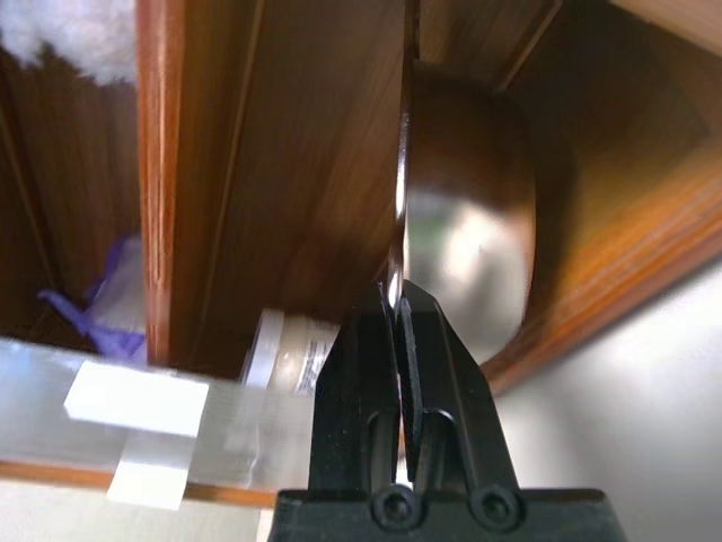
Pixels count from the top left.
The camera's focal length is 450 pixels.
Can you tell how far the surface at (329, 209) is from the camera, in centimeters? 33.0 centimeters from the camera.
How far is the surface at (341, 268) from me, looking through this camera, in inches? Close to 15.0 inches.
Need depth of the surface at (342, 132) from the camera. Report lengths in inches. Roughly 10.9 inches from the viewpoint.
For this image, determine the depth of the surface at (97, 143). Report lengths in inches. About 12.2 inches from the camera.
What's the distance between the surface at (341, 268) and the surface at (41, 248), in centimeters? I'd say 26.5 centimeters.
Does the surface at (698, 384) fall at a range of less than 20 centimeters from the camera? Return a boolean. true
